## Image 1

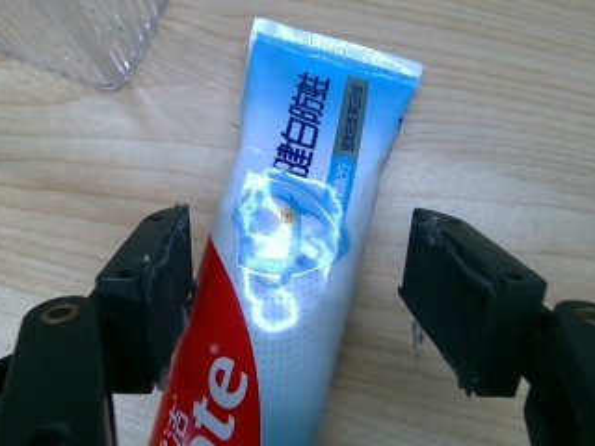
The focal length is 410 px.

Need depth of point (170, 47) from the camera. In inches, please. 5.7 inches
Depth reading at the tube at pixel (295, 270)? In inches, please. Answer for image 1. 4.2 inches
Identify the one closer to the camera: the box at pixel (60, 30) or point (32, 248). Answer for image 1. the box at pixel (60, 30)
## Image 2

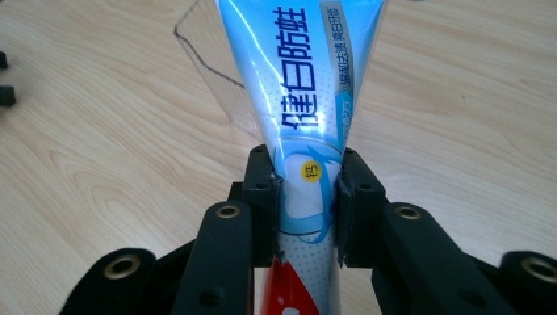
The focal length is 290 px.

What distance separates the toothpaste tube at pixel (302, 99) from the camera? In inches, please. 3.3 inches
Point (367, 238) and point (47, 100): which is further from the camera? point (47, 100)
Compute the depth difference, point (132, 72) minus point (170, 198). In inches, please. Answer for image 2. 3.0 inches
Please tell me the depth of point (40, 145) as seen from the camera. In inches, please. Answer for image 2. 11.8 inches
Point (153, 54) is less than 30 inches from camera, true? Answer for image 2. yes
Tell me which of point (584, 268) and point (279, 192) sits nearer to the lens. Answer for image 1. point (279, 192)
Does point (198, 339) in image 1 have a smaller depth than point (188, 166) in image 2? yes
